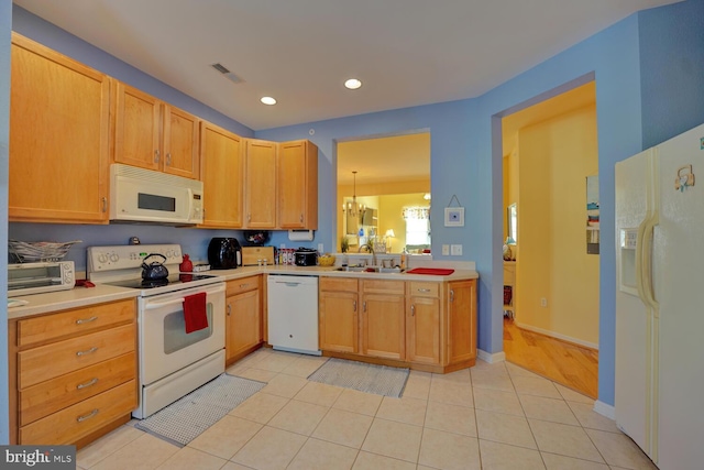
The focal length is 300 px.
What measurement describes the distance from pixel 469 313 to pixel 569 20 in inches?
91.5

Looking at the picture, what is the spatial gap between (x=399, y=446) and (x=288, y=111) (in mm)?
3303

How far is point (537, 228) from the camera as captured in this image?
379 centimetres

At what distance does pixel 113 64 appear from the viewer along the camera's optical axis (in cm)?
240

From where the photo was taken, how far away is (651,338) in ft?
5.01

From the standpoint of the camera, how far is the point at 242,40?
217 cm

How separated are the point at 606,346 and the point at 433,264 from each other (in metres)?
1.51

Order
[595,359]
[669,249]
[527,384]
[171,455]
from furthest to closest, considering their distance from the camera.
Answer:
[595,359], [527,384], [171,455], [669,249]

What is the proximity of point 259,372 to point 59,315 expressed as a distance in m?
1.55

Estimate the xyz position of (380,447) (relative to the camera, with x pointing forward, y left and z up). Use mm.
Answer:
(1748, -165, -1248)

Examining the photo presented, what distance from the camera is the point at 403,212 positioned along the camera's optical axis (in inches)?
378

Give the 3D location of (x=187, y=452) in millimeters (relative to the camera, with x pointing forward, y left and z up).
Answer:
(1696, 938, -1243)

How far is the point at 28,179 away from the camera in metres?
1.70

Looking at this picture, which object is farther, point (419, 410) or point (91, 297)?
point (419, 410)

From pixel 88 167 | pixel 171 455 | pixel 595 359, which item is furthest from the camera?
pixel 595 359

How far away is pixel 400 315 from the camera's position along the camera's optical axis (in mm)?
2719

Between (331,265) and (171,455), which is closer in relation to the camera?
(171,455)

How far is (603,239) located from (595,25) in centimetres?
146

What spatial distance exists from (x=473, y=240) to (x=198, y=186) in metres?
2.76

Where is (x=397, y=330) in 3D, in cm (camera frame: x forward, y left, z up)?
(273, -42, -88)

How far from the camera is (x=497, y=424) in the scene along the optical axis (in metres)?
1.95

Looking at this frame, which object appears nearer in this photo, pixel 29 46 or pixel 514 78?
pixel 29 46

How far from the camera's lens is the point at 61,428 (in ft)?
5.19
